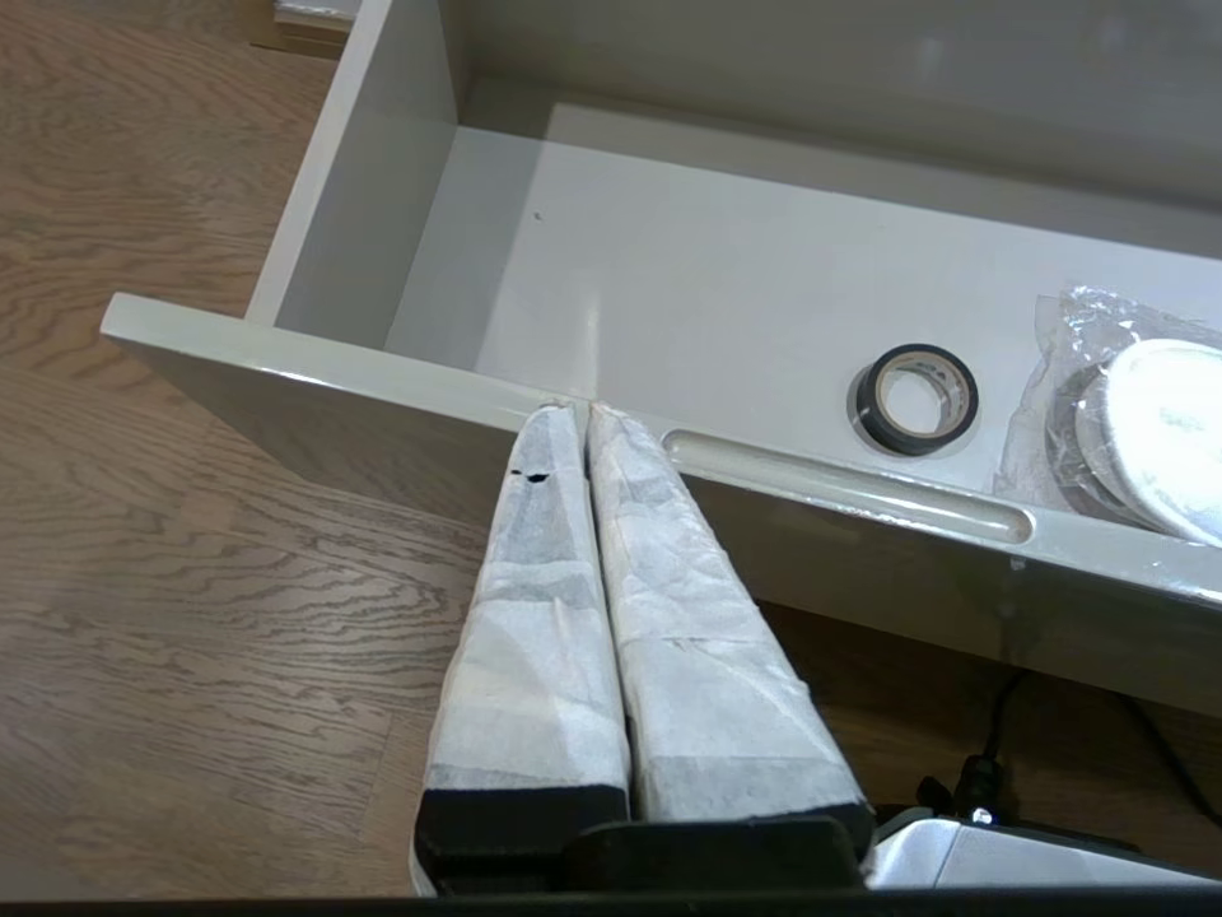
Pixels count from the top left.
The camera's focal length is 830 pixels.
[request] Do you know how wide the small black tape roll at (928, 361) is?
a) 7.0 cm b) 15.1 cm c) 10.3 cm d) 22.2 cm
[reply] a) 7.0 cm
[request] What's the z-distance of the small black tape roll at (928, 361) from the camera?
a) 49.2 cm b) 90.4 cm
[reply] a) 49.2 cm
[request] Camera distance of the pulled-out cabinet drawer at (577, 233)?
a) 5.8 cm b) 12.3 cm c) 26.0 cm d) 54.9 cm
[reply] d) 54.9 cm
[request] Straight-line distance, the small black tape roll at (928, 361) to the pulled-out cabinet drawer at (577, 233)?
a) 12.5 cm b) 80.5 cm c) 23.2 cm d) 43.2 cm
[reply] c) 23.2 cm
